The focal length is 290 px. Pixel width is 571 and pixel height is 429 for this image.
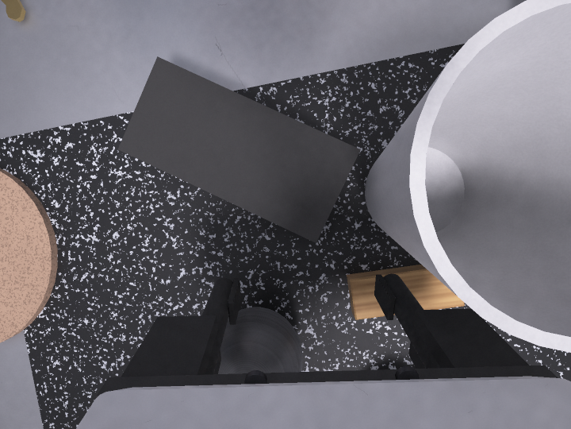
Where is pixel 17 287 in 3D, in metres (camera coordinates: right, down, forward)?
(-0.141, 0.039, 0.153)

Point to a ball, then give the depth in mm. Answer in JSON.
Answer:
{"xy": [260, 344], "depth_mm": 113}

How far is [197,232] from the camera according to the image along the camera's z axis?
151mm

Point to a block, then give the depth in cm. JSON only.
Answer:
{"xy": [415, 281], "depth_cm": 13.5}

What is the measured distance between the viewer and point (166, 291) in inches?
6.02

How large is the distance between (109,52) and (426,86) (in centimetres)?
16.2

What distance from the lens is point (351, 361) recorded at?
149 mm

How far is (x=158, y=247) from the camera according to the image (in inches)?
5.99

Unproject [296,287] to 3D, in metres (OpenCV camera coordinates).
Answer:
(0.006, 0.037, 0.149)

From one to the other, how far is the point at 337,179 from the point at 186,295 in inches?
3.84

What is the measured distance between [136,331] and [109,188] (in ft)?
0.252

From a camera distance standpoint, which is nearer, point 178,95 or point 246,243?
point 178,95

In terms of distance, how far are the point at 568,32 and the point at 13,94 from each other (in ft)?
0.743

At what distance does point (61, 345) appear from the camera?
157 mm

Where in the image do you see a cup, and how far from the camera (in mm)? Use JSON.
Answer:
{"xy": [492, 175], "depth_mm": 121}

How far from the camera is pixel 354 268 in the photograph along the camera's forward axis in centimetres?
14.7

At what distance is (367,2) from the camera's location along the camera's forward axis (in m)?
0.143

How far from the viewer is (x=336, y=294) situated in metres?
0.148
